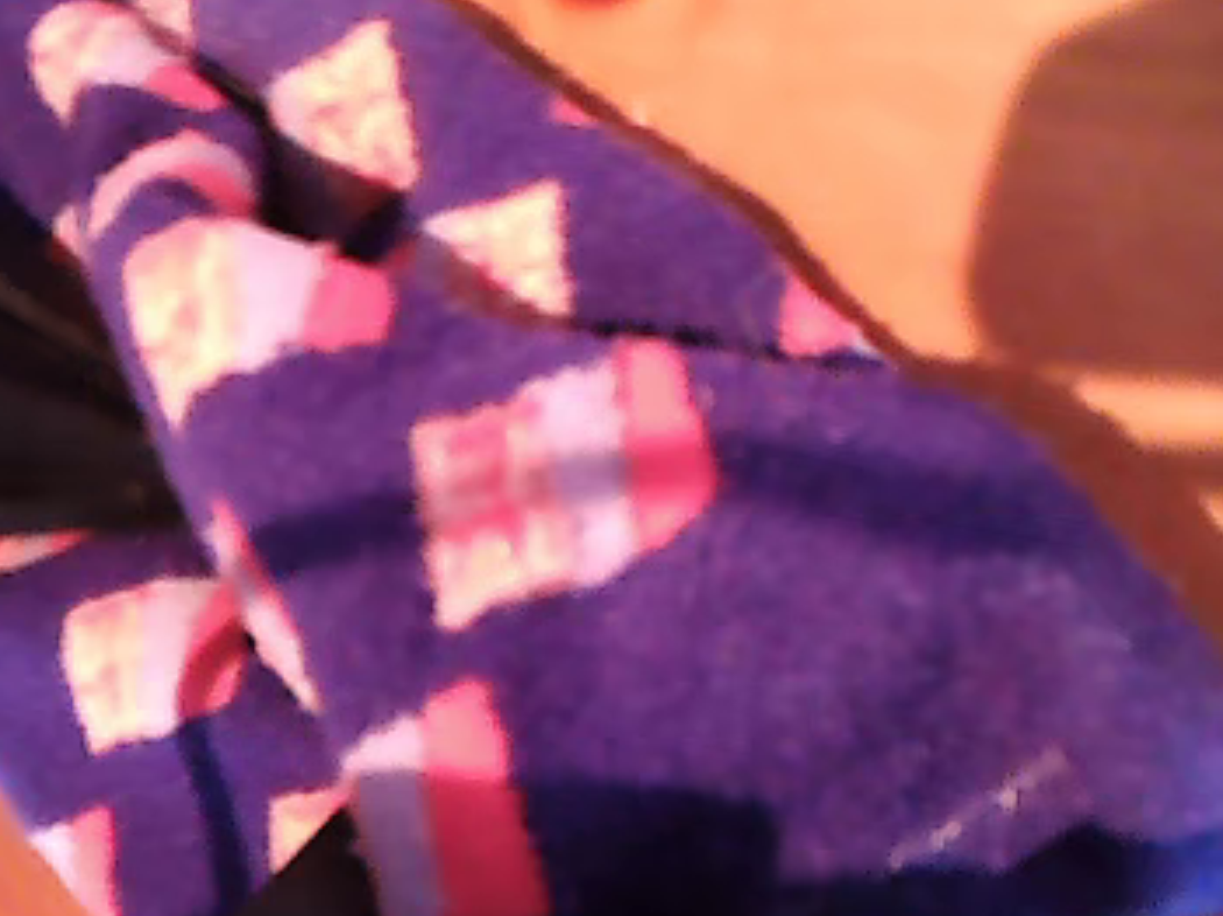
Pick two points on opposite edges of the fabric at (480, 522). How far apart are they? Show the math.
Physical span ≈ 8.3 cm
Opposite edges: (82, 899), (771, 249)
Apparent span = √((771 − 82)² + (899 − 249)²) = 947 px
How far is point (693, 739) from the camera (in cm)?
9.4
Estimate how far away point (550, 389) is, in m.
0.111
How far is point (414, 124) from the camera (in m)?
0.138
